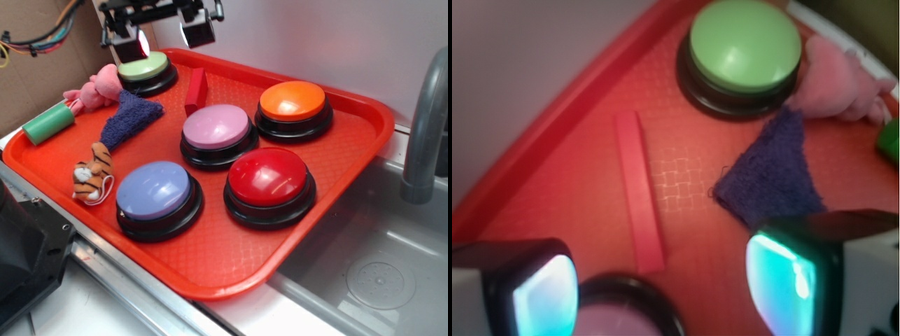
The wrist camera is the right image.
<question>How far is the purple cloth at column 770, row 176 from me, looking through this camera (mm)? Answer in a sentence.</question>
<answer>From the lens, the purple cloth at column 770, row 176 is about 139 mm away.</answer>
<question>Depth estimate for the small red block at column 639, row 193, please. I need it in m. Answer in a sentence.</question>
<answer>The camera sees the small red block at column 639, row 193 at a depth of 0.130 m.</answer>
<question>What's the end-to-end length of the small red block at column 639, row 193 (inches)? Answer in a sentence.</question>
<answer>The estimated length of the small red block at column 639, row 193 is 3.6 in.</answer>
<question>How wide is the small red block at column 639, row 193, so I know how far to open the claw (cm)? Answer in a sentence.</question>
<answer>In reality, the small red block at column 639, row 193 is 1.4 cm wide.</answer>
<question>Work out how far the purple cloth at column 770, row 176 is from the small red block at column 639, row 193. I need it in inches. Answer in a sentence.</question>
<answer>The estimated distance from the small red block at column 639, row 193 to the purple cloth at column 770, row 176 is 3.1 in.</answer>
